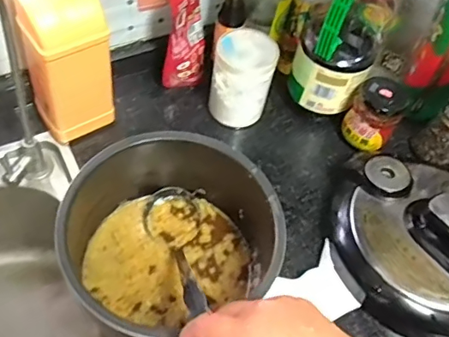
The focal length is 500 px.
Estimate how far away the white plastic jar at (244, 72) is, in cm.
71.5
